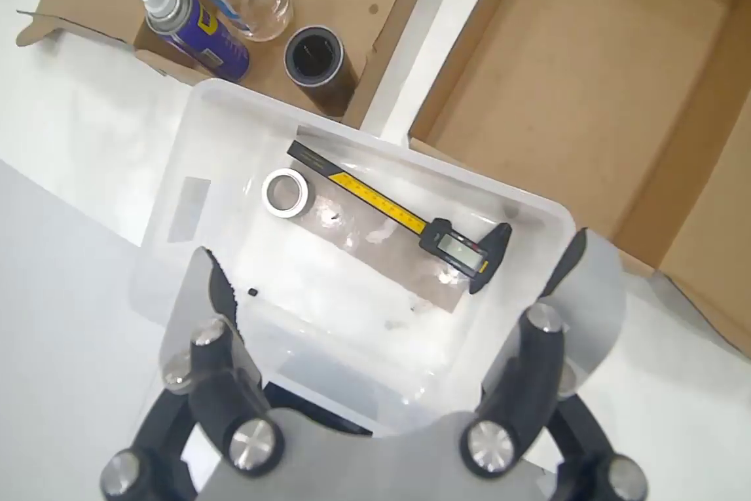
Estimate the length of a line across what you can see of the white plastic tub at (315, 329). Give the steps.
Physical span ≈ 19.7 cm
Edges: (298, 392), (389, 145)
Apparent span = sqrt((389 - 298)^2 + (392 - 145)^2) = 263 px
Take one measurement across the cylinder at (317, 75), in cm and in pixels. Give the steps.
Physical span ≈ 4.6 cm
Edges: (302, 90), (344, 50)
Apparent span = sqrt((344 - 302)^2 + (90 - 50)^2) = 58 px
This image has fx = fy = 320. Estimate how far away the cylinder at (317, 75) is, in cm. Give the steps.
Depth = focal length * physical span / apparent span = 320 * 4.6 / 58 = 25.4 cm
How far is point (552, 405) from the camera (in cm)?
6.7
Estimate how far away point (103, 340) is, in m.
1.23
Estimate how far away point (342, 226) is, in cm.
31.9
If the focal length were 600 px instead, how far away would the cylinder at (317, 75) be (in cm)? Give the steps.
Depth = focal length * physical span / apparent span = 600 * 4.6 / 58 = 47.6 cm
